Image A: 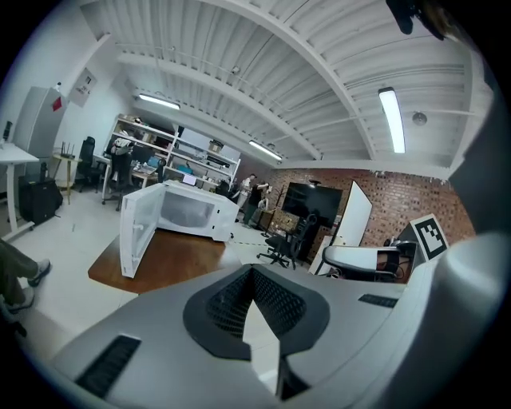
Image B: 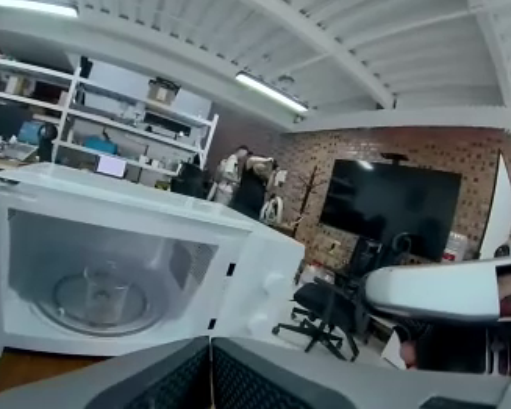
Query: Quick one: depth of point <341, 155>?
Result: 3.45 m
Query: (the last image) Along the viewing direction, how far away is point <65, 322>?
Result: 0.25 m
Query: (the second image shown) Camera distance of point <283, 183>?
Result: 4.28 m
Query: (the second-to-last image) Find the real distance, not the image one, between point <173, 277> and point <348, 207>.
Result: 1.75 m
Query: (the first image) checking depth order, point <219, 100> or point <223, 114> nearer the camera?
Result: point <219, 100>
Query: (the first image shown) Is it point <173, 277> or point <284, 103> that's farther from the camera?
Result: point <284, 103>
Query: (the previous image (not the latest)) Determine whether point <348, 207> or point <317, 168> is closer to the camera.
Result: point <348, 207>
